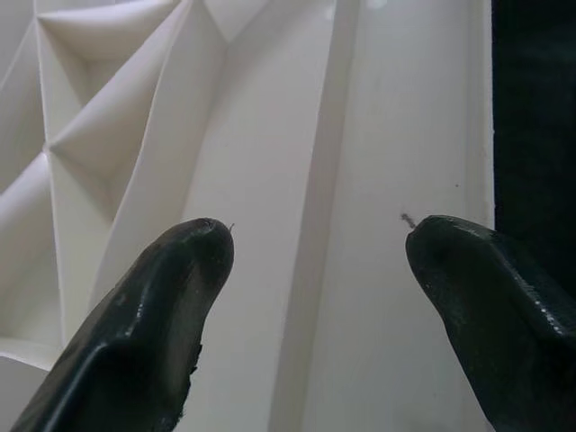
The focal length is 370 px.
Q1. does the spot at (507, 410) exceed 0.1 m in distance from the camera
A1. no

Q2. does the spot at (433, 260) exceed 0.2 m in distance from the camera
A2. no

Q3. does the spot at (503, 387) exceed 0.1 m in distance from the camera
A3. no

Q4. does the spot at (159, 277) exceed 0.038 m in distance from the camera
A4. yes

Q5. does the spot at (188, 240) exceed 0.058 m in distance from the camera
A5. yes

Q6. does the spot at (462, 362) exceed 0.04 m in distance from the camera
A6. yes

